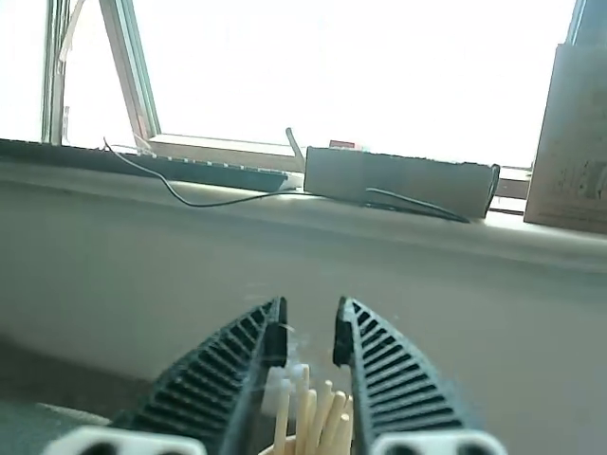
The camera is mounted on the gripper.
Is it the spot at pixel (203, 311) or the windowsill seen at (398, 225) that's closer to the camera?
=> The windowsill seen at (398, 225).
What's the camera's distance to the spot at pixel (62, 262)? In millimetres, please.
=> 573 millimetres.
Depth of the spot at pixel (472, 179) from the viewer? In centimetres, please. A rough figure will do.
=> 38 centimetres.
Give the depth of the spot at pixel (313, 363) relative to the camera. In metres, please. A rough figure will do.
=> 0.49 metres.
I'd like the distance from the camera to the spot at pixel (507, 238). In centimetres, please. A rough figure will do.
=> 38 centimetres.
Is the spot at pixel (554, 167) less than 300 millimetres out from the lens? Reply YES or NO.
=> NO.
